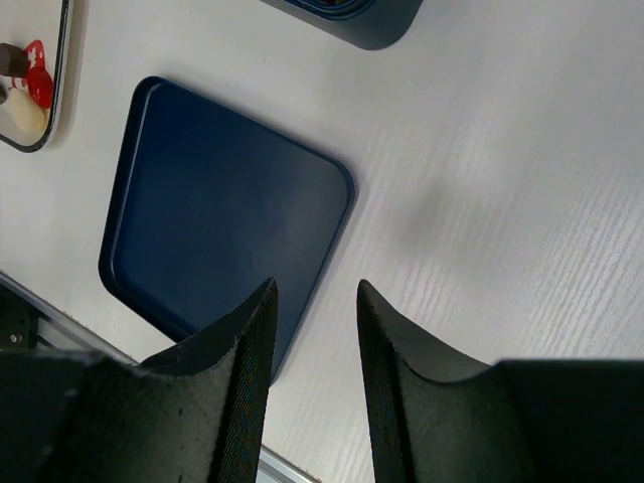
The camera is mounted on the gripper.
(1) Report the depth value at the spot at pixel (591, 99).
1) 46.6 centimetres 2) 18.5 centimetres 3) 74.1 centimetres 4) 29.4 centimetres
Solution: 2
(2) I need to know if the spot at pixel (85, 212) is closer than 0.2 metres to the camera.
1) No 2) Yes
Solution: 1
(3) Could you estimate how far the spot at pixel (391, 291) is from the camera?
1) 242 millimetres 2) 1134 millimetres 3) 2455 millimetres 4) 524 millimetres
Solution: 1
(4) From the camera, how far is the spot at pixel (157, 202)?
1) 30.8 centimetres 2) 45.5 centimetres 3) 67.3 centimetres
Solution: 1
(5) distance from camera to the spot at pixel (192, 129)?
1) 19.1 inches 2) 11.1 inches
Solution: 2
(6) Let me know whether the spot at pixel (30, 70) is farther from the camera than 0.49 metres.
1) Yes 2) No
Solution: 2
